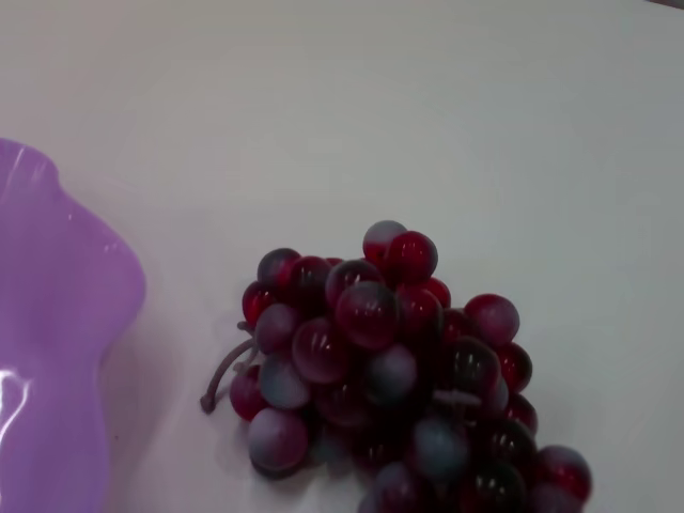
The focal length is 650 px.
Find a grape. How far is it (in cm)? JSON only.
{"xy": [319, 347], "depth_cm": 19.4}
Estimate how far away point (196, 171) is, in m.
0.33
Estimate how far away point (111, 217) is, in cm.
30.5
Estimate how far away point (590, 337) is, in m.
0.27
